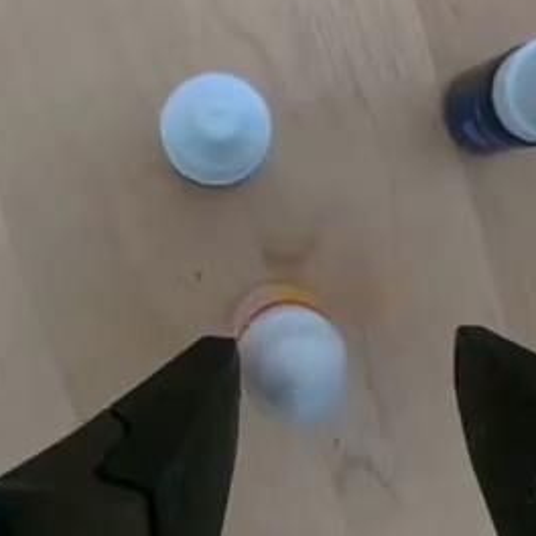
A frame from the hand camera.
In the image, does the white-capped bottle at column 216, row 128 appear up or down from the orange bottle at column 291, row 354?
Up
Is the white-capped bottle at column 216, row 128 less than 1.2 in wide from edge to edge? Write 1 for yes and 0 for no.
1
